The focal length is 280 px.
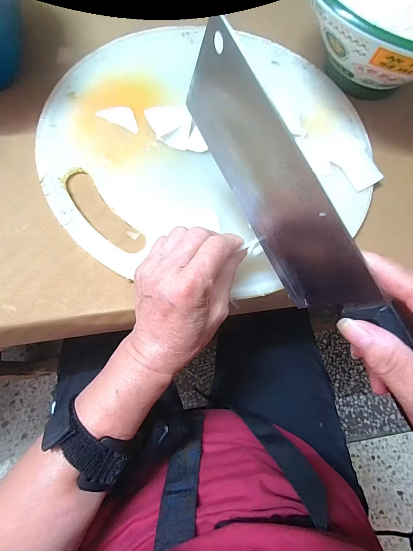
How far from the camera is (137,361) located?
0.209 meters

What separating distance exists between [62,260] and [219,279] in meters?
0.144

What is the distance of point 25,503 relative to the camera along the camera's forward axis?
178 millimetres

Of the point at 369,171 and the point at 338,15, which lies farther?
the point at 369,171

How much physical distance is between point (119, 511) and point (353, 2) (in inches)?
20.35

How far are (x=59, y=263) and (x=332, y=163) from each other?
29.2 centimetres

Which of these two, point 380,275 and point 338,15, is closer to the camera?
point 380,275

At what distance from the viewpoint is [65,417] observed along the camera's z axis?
0.651ft

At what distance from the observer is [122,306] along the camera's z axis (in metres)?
0.244

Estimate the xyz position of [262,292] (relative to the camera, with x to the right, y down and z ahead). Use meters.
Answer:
(0.049, 0.015, 0.249)

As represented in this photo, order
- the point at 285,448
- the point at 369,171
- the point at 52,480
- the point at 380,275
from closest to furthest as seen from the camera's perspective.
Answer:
1. the point at 380,275
2. the point at 52,480
3. the point at 285,448
4. the point at 369,171

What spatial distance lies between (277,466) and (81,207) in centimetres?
29.4

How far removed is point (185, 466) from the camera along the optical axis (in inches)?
9.97

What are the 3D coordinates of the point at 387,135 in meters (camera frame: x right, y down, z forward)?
(0.223, -0.173, 0.348)

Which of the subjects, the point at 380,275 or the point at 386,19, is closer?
the point at 380,275

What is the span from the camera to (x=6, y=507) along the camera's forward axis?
17.8cm

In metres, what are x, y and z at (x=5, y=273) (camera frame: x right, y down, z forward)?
(-0.175, -0.002, 0.245)

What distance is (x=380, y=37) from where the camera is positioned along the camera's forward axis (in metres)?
0.246

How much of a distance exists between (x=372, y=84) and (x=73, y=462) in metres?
0.465

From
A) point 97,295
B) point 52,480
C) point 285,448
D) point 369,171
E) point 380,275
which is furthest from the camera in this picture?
point 369,171

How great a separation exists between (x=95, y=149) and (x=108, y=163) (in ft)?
0.068

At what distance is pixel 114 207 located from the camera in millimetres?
265

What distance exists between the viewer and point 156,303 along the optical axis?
194 mm
